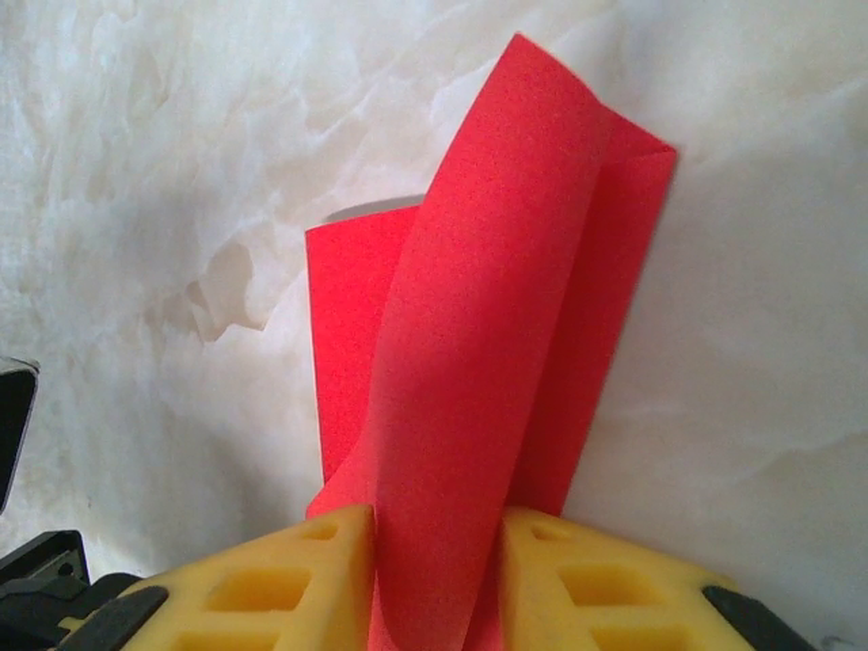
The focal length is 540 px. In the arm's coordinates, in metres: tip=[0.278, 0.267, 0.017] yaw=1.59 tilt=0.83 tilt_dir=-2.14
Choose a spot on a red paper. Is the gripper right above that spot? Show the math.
Red paper: pixel (468, 308)
Where the gripper would land: (437, 532)
Error right in the picture ≈ 0.014 m
Error up in the picture ≈ 0.039 m
Picture right, in the arm's axes = (cos(yaw), sin(yaw)) = (cos(1.59), sin(1.59)) = (-0.019, 1.000)
Picture up, in the arm's axes = (-sin(yaw), cos(yaw)) = (-1.000, -0.019)
Move = error right × picture right + error up × picture up = 0.014 × (-0.019, 1.000) + 0.039 × (-1.000, -0.019) = (-0.039, 0.013) m
Goal = tip + move = (0.278, 0.267) + (-0.039, 0.013) = (0.239, 0.280) m
Length of the move = √((-0.039)² + 0.013²) = 0.041 m
Lined up (within 0.02 m)? 0.041 ≥ 0.02, so no
